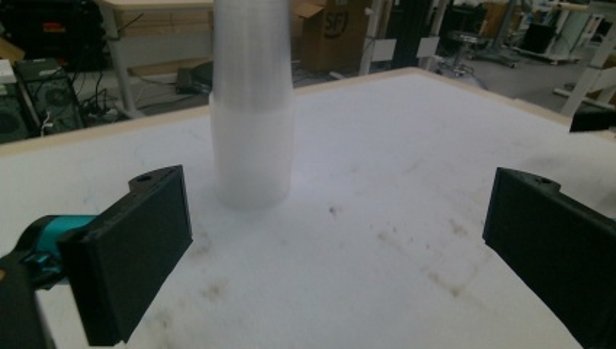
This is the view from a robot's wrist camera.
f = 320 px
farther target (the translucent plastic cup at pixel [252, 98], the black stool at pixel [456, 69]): The black stool
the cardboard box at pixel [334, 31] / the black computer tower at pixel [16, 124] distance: 2.098m
